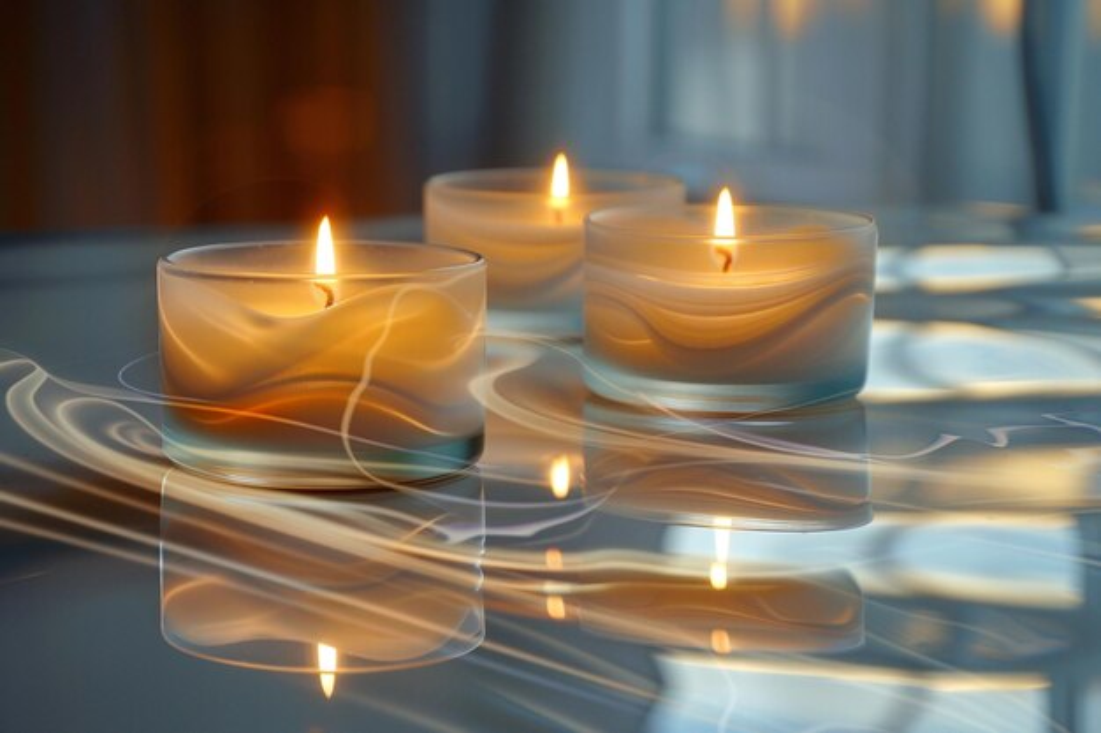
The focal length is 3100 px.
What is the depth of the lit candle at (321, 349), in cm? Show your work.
Opposite edges: (160, 364), (482, 364)
True size ≈ 7.7 cm
Size in pixels = 482 - 160 = 322 px
Depth = focal length · true size / size in pixels = 3100 · 7.7 / 322 = 74.1 cm
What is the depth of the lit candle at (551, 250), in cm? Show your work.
Opposite edges: (423, 198), (685, 198)
True size ≈ 7.7 cm
Size in pixels = 685 - 423 = 262 px
Depth = focal length · true size / size in pixels = 3100 · 7.7 / 262 = 91.1 cm
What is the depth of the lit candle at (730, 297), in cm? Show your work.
Opposite edges: (583, 308), (873, 308)
True size ≈ 7.6 cm
Size in pixels = 873 - 583 = 290 px
Depth = focal length · true size / size in pixels = 3100 · 7.6 / 290 = 81.2 cm
